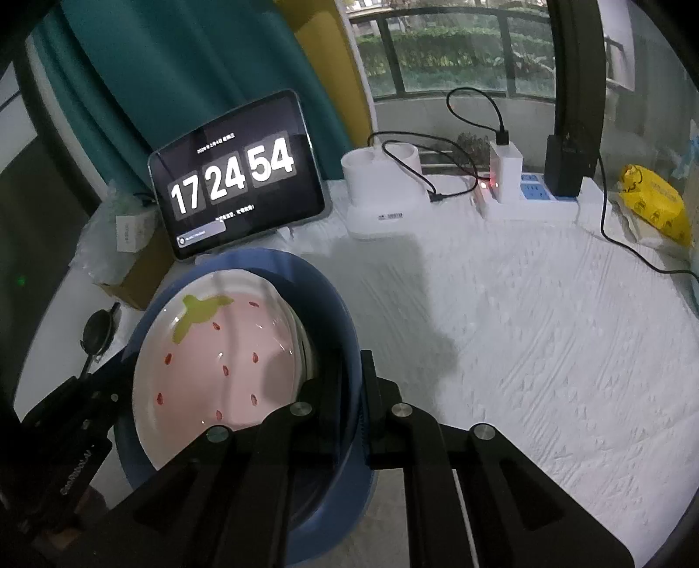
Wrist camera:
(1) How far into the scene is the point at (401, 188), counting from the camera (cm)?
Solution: 28.9 centimeters
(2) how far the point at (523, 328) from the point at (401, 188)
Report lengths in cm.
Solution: 19.7 centimeters
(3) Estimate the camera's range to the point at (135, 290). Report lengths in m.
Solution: 0.310 meters
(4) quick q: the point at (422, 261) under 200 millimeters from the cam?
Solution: nope
